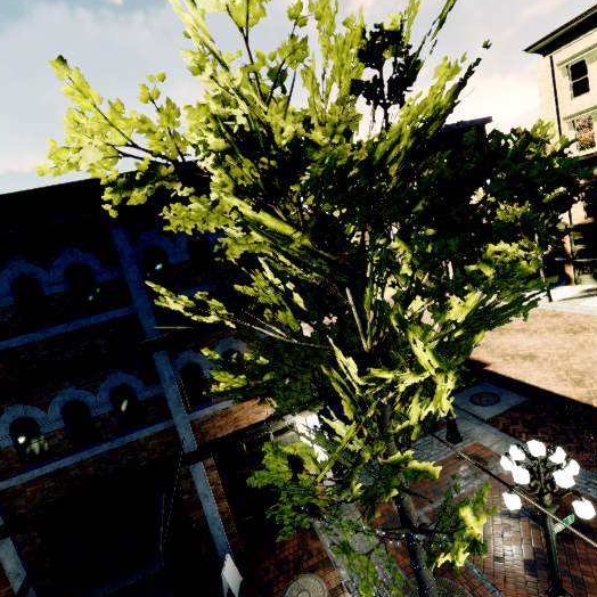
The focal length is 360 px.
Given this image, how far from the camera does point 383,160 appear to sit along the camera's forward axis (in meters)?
3.72

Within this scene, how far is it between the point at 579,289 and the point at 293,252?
25324 mm

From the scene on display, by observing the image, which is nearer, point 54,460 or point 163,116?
point 163,116

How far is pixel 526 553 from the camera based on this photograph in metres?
7.77

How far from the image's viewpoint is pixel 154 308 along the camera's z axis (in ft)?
26.9

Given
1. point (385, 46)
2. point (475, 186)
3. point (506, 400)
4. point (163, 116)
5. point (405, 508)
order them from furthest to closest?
1. point (506, 400)
2. point (405, 508)
3. point (385, 46)
4. point (475, 186)
5. point (163, 116)

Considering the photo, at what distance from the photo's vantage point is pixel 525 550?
308 inches

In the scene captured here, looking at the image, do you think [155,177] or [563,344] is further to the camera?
[563,344]

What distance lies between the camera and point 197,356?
8557 millimetres

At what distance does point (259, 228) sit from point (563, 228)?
25667 millimetres

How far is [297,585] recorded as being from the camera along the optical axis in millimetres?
8341

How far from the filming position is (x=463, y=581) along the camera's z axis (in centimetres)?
755

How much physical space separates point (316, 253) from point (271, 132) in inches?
53.7

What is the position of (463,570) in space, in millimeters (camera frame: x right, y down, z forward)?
(3502, 5767, 7777)

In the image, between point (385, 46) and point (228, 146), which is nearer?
point (228, 146)

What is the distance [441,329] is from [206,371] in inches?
214

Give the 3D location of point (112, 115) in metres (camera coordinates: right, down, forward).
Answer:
(-1.63, -1.60, 3.18)

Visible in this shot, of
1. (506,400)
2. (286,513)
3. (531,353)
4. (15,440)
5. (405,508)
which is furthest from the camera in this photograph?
(531,353)

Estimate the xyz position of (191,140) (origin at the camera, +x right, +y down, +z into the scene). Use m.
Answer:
(-1.15, -1.71, 3.94)

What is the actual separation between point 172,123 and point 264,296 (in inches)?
127

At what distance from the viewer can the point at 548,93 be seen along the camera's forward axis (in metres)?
21.7

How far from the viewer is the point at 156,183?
154 inches

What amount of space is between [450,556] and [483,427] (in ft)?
28.9
